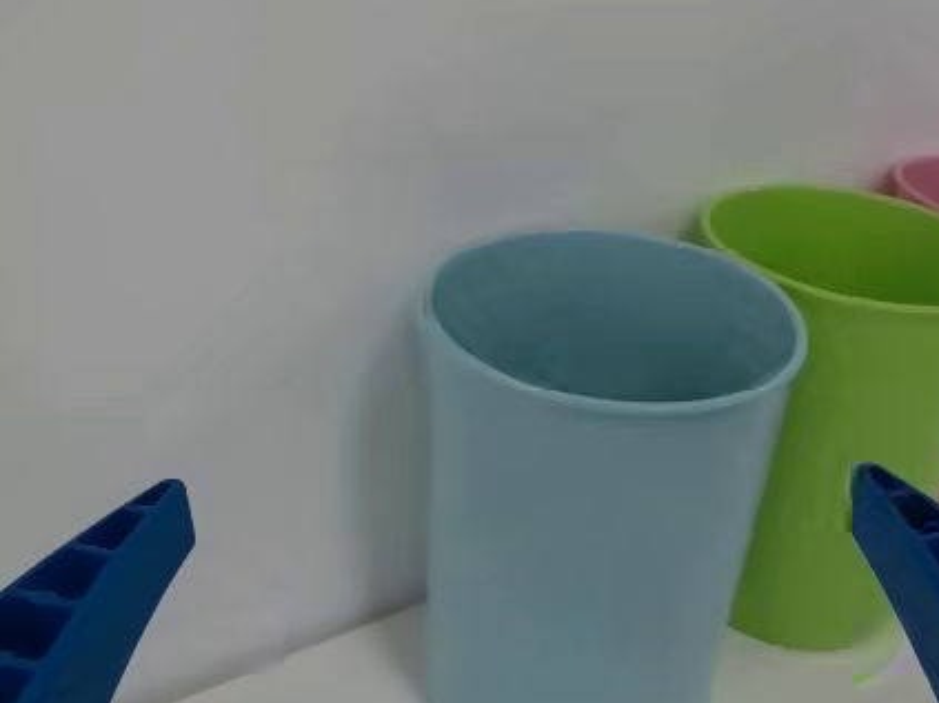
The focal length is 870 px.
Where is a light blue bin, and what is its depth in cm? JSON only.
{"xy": [600, 457], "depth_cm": 31.6}
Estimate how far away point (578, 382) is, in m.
0.463
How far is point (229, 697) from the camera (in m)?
0.437
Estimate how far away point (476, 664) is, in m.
0.382
